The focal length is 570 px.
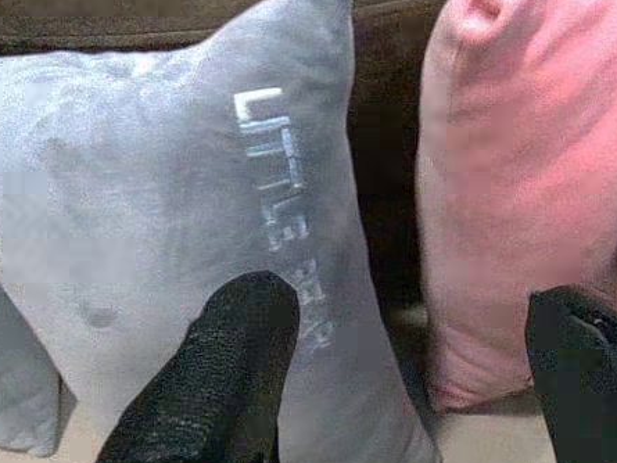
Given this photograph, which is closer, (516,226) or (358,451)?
(516,226)

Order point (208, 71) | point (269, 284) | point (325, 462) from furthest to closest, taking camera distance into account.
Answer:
point (325, 462), point (208, 71), point (269, 284)

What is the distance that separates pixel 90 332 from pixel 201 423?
28.6 cm

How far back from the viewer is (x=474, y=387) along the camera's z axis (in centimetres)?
46.5

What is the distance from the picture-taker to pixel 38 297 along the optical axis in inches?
12.94

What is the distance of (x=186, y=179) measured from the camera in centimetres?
26.6

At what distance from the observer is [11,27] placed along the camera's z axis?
376 millimetres

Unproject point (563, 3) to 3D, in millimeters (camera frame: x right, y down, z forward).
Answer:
(118, -106, 257)

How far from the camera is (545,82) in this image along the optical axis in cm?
27.6

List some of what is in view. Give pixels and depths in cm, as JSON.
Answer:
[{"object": "grey pillow", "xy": [179, 232], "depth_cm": 27.5}]

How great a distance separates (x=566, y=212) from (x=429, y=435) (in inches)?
11.97

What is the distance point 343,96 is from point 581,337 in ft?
0.734

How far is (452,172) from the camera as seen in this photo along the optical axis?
0.308 m

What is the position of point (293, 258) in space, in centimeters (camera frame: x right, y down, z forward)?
(-0.7, 1.4, 29.2)

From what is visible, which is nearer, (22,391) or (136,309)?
(136,309)

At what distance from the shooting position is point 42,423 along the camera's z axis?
589 millimetres

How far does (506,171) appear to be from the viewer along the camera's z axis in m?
0.304

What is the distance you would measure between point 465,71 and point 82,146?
18.3 centimetres
